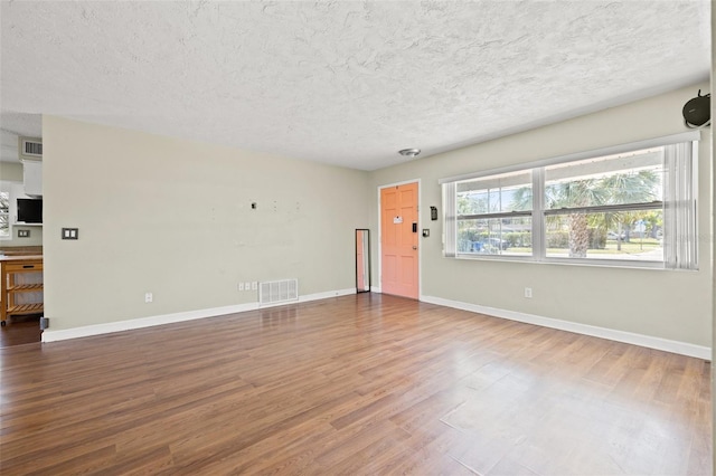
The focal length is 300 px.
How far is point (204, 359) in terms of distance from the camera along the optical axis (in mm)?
2859

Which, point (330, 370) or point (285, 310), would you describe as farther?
point (285, 310)

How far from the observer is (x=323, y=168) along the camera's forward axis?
5.71 m

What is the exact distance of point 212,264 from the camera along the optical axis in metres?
4.43

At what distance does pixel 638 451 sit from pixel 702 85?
3.23 m

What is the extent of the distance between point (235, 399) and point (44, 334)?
287 centimetres

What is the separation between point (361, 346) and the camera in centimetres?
313

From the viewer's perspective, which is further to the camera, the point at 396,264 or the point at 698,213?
the point at 396,264

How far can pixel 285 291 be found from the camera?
5160mm

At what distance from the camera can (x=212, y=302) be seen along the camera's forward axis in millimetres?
4414

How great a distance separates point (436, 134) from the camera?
4012 mm

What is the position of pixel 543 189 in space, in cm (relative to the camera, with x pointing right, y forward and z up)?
(239, 381, 63)

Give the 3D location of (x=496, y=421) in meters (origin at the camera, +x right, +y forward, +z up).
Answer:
(0.88, 1.87, -1.17)

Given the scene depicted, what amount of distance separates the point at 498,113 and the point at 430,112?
0.77 m

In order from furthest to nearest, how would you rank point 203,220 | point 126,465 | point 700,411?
point 203,220
point 700,411
point 126,465

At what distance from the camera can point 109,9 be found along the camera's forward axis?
68.7 inches

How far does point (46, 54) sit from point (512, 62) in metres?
3.50

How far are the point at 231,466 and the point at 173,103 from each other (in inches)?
126

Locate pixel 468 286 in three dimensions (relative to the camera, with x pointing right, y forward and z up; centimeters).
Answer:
(172, 461, -76)

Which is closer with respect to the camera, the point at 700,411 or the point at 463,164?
the point at 700,411

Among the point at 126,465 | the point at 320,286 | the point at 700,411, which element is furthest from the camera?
the point at 320,286

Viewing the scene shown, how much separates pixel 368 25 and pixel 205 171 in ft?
11.2

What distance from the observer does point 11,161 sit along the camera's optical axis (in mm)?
5180
